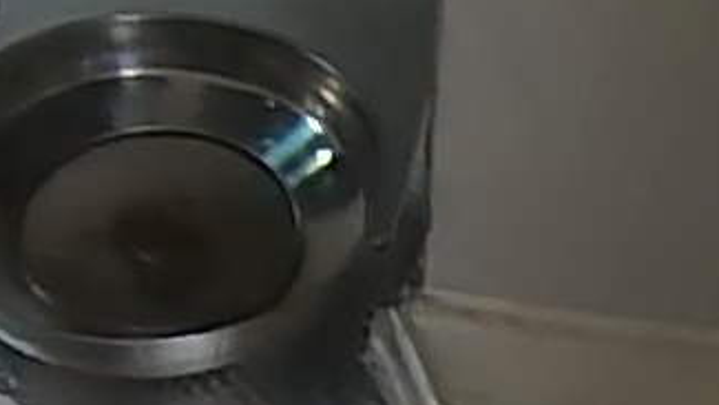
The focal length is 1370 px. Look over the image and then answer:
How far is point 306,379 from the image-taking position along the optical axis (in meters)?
0.77

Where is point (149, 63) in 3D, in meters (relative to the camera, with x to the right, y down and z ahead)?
(-0.132, -0.087, 0.866)

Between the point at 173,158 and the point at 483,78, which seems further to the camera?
the point at 173,158

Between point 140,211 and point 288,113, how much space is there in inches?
4.26

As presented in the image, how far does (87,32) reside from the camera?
0.83 m

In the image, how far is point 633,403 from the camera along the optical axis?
71.3 cm

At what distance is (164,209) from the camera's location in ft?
2.74

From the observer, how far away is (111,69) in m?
0.85

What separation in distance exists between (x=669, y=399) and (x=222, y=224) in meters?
0.28

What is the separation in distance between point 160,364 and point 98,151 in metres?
0.23

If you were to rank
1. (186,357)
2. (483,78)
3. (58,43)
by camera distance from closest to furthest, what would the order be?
(186,357) → (483,78) → (58,43)

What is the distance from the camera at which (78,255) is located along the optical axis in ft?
2.71

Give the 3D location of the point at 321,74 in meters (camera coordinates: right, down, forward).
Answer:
(-0.022, -0.075, 0.805)

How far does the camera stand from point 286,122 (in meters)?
0.84

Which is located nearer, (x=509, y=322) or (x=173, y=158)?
(x=509, y=322)

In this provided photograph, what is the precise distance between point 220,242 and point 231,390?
0.11 meters

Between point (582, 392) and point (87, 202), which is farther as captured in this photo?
point (87, 202)

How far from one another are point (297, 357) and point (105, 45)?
0.753 feet

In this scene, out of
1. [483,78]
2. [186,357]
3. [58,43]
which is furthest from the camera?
[58,43]

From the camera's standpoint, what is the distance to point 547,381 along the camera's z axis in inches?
28.09

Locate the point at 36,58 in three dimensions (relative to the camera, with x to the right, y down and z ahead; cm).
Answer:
(-19.4, -8.6, 82.9)

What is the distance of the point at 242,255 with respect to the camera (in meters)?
0.81
